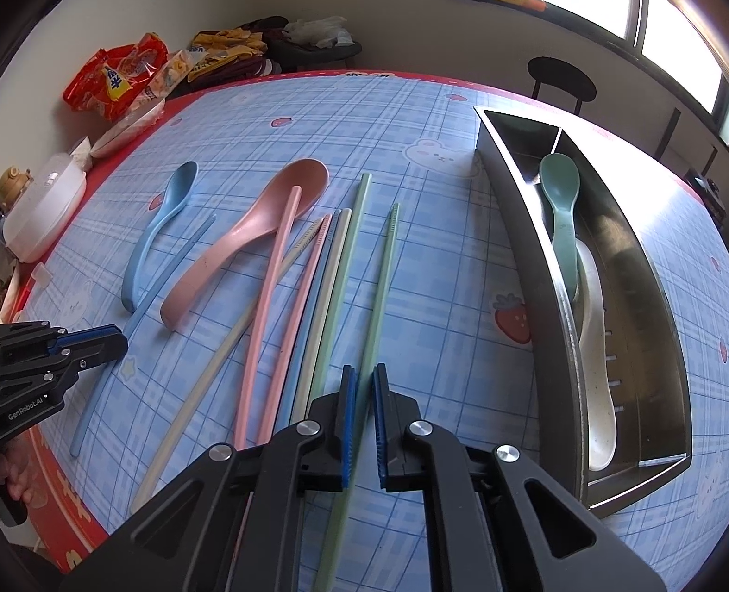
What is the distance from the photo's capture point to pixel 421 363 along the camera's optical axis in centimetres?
13.2

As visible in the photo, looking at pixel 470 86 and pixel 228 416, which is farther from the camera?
pixel 470 86

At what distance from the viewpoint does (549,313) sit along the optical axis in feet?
0.352

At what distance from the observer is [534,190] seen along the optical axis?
19.1cm

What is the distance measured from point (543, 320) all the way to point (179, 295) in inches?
7.63

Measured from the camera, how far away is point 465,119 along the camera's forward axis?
256mm

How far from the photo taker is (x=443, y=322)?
0.465ft

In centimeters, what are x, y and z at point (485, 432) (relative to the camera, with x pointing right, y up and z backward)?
(5.6, -6.2, -11.2)

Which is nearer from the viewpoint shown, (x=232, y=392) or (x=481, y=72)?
(x=232, y=392)

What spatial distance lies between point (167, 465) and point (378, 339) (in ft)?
0.451

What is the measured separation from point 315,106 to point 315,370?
311mm

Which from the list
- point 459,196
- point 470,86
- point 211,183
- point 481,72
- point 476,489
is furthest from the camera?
point 481,72

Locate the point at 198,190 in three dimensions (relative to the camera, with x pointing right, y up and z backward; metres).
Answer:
(-0.153, 0.099, -0.219)

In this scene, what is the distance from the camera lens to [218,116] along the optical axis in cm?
31.8

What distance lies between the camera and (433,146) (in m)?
0.225

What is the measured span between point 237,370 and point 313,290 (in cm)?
5.9

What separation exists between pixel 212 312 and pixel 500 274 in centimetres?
17.2

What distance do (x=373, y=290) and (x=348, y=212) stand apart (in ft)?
0.186

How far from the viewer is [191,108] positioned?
14.85 inches

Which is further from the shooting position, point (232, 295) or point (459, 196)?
point (459, 196)

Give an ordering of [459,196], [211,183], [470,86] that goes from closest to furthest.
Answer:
[459,196] < [211,183] < [470,86]

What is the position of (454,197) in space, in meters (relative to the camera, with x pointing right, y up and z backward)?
(0.064, 0.071, -0.189)

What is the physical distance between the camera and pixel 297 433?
7.6 cm
